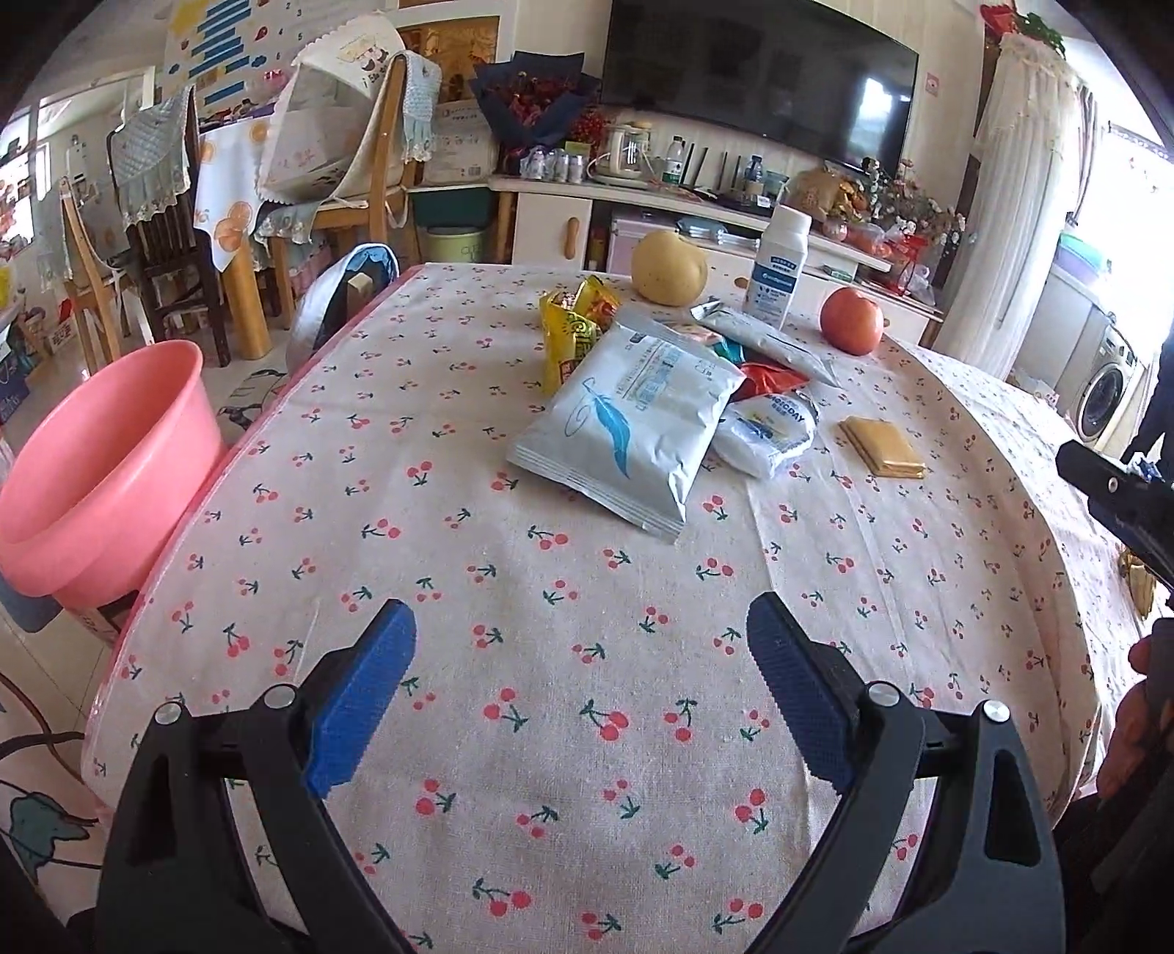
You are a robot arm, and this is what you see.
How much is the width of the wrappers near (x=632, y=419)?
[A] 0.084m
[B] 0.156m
[A] 0.084m
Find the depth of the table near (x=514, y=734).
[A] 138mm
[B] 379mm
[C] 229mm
[A] 138mm
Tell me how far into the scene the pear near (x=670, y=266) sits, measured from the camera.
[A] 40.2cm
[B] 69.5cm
[A] 40.2cm
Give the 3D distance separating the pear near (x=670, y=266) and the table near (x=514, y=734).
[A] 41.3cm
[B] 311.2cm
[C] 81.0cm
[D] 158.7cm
[A] 41.3cm
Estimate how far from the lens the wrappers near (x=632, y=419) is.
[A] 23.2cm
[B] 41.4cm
[A] 23.2cm
